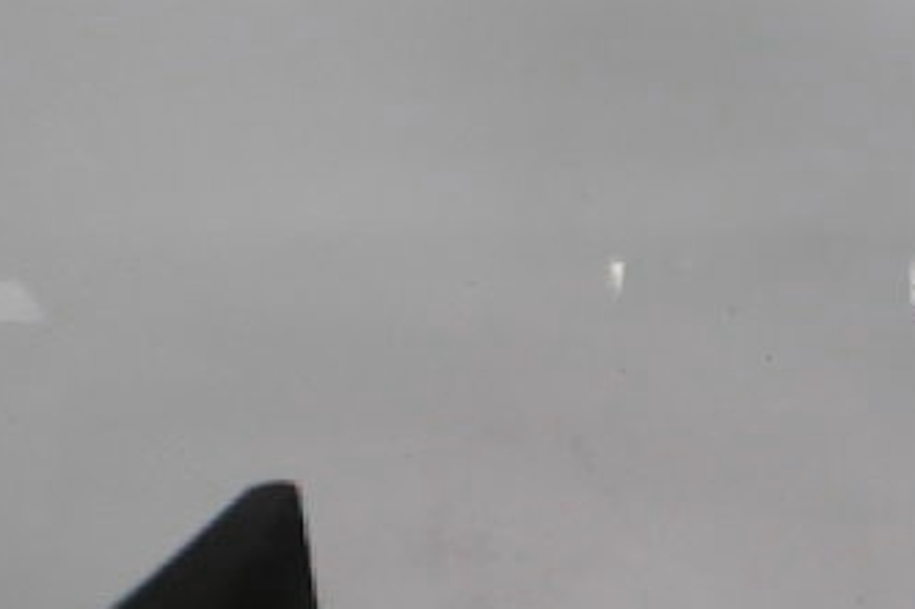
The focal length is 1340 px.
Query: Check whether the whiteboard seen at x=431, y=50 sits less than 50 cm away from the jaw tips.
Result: Yes.
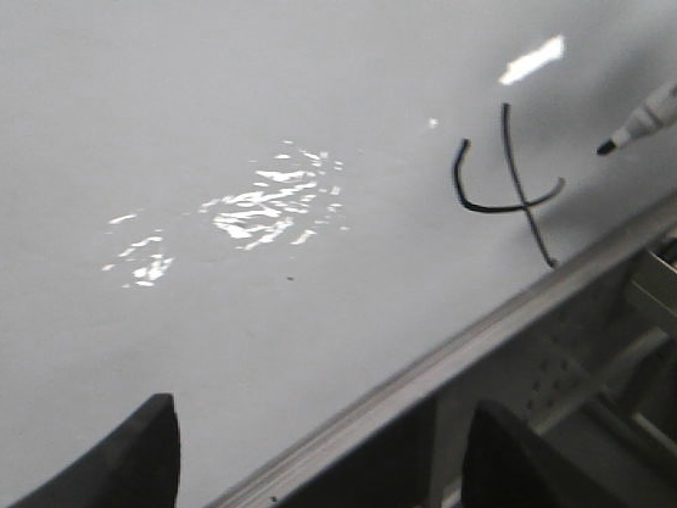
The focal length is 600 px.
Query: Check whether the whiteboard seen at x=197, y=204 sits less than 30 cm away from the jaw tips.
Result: Yes.
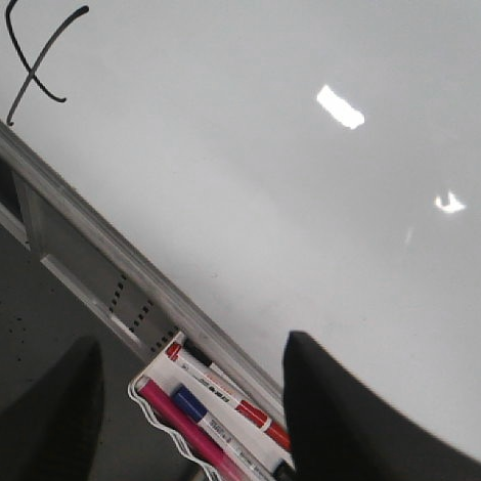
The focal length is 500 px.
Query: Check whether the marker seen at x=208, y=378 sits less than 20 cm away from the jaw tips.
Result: No.
